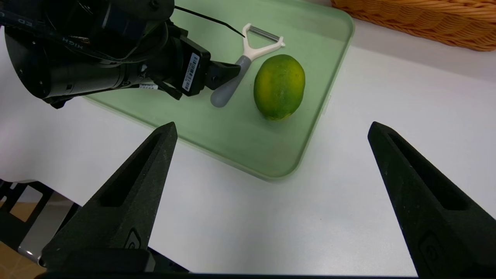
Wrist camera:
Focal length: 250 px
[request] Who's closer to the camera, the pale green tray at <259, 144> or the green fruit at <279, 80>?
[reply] The green fruit.
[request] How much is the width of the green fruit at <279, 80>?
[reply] Roughly 6.0 cm.
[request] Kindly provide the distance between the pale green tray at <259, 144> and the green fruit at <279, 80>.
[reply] Roughly 9.3 cm.
